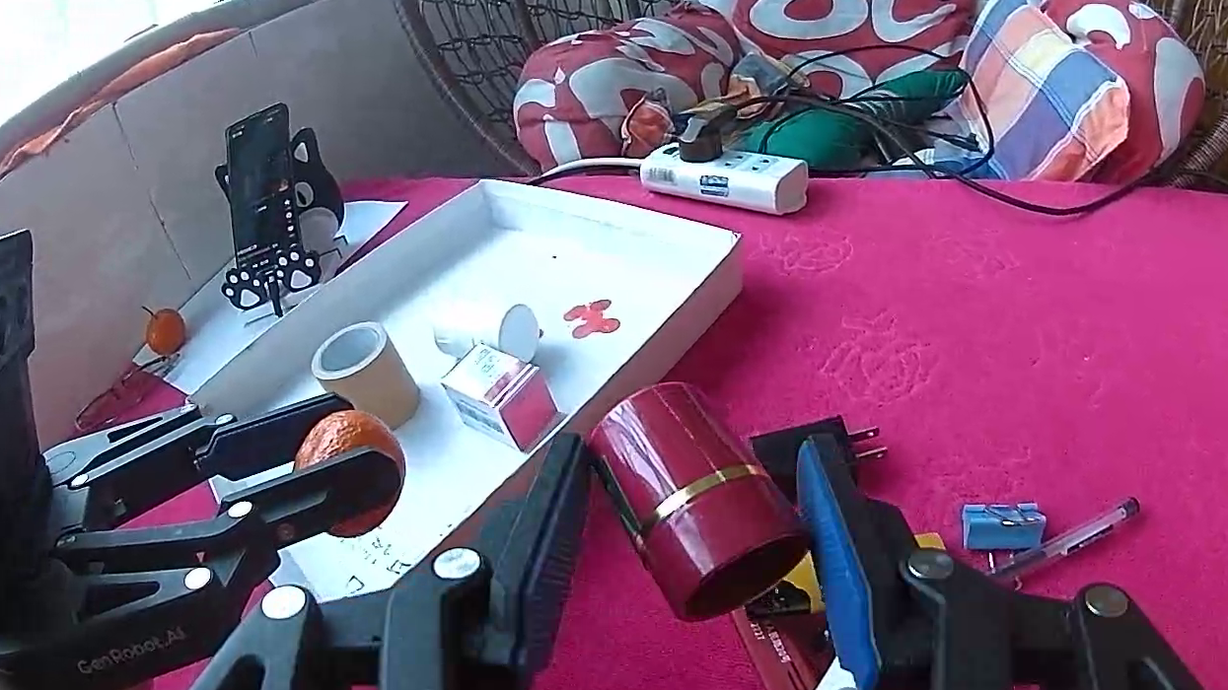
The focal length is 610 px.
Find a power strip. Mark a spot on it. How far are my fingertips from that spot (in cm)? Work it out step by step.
Where the fingertips would meet: pixel (697, 457), depth ≈ 12.9 cm
Power strip: pixel (751, 181), depth ≈ 43.9 cm
Ahead = object depth - fingertip depth = 43.9 - 12.9 = 31.0 cm
Right of the fingertips ≈ 4.2 cm
Down from the fingertips ≈ -11.6 cm
Straight-line distance = sqrt(ahead^2 + right^2 + down^2) = sqrt(31.0^2 + 4.2^2 + (-11.6)^2) = 33.4 cm
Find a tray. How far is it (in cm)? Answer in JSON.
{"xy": [515, 243], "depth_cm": 47.2}
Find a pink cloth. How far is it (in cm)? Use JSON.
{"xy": [1162, 351], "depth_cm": 26.5}
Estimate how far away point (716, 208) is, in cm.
46.8
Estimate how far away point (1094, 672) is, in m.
0.053
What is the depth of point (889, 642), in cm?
6.7
